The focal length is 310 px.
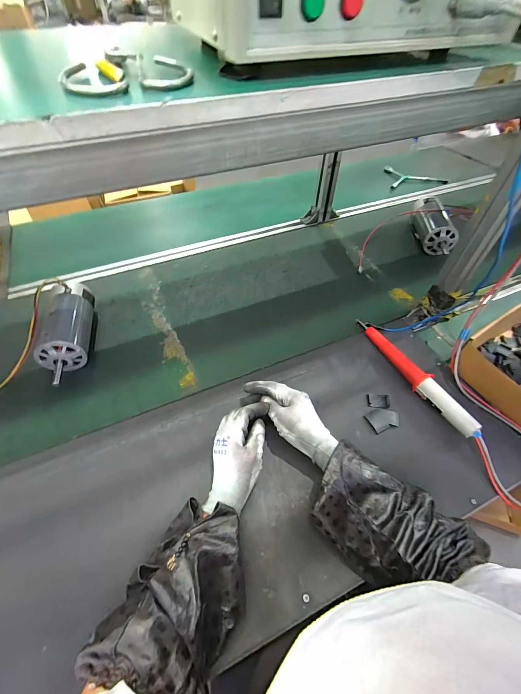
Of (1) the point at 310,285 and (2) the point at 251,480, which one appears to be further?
(1) the point at 310,285

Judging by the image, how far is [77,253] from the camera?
0.869 meters

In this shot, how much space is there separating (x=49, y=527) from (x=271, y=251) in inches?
28.61

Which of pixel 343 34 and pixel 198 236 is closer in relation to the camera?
pixel 343 34

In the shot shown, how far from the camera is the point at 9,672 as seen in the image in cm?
33.6

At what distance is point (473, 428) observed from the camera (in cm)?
47.9

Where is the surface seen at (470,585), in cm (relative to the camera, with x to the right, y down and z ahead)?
(18.7, 21.3, 27.7)

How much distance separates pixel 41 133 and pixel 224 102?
13.8cm

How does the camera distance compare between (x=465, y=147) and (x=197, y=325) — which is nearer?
(x=197, y=325)

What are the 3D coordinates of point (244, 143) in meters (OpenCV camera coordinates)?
(-0.015, -0.184, 0.281)

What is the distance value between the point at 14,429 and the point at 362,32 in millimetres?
690

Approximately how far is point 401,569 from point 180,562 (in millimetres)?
259

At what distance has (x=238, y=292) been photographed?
72.7 cm

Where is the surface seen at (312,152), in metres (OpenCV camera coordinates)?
(0.052, -0.193, 0.308)

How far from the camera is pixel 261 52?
26.5 cm

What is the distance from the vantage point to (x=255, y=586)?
0.385 m

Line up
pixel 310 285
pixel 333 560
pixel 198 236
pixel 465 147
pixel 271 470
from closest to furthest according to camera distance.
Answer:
pixel 333 560 → pixel 271 470 → pixel 310 285 → pixel 198 236 → pixel 465 147

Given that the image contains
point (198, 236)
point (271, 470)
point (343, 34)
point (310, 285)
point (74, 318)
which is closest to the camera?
point (343, 34)

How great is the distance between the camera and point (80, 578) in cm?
38.8

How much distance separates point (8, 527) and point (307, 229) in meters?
0.892

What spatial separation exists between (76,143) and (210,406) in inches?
15.64

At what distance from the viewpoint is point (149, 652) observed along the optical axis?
0.957ft

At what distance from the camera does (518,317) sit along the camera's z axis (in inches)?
25.00
